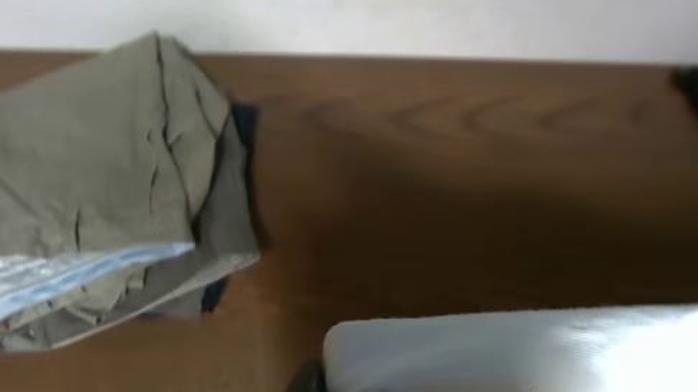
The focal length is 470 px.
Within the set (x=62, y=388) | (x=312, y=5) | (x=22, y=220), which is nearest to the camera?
(x=22, y=220)

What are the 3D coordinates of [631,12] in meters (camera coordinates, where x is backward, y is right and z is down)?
(-0.614, 0.361, -0.235)

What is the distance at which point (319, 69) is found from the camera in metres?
0.641

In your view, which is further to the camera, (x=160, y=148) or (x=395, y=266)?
(x=395, y=266)

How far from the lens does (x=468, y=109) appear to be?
0.633 metres

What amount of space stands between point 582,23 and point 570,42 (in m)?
0.034

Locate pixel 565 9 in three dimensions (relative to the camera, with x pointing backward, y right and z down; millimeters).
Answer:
(-605, 273, -236)

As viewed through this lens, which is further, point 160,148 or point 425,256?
point 425,256

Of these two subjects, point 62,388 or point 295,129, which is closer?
point 62,388

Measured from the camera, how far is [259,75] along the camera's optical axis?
0.627 metres

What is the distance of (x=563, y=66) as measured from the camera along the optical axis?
0.686 metres

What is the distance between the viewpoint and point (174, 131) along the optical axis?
0.457m

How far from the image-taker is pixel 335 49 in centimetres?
64.5

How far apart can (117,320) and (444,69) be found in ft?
1.686

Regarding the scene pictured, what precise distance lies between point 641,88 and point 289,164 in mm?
518

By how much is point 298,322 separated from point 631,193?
44.7 cm

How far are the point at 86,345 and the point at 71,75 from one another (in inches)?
11.34

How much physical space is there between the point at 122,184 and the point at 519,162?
46.1 cm

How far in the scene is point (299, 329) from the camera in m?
0.477

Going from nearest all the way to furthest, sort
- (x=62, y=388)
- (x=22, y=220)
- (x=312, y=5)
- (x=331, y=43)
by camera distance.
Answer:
(x=22, y=220), (x=62, y=388), (x=312, y=5), (x=331, y=43)

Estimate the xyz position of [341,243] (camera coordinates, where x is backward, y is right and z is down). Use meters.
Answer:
(-0.527, -0.009, 0.054)

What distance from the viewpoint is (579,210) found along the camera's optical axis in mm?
578

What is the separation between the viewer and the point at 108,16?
572 millimetres
